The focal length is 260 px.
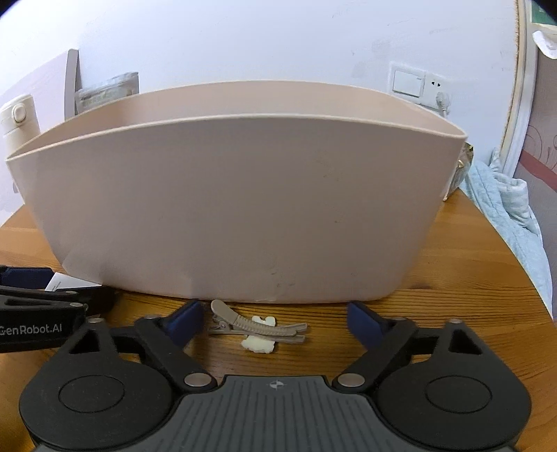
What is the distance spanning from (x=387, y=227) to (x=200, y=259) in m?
0.091

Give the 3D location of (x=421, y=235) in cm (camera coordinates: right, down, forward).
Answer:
(7.6, -0.5, 12.2)

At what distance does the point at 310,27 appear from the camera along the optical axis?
1.319ft

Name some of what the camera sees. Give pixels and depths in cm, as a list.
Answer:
- grey hair clip [257,325]: 14.2 cm

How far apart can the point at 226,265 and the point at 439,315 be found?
5.94 inches

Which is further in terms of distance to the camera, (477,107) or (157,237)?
(477,107)

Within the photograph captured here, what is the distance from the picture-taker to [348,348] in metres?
0.141

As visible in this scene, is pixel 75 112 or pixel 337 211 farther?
pixel 75 112

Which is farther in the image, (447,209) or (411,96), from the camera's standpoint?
(411,96)

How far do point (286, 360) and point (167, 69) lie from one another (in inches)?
25.00

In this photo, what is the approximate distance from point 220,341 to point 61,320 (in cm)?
9.2

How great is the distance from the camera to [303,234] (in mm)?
113

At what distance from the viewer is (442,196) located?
106 mm

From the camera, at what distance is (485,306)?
0.157 meters

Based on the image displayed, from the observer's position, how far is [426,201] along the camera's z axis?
103 mm

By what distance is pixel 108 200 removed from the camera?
3.98 inches

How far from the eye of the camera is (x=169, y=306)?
6.32 inches

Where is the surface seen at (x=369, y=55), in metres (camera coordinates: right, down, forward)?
(0.202, -0.414, 0.429)
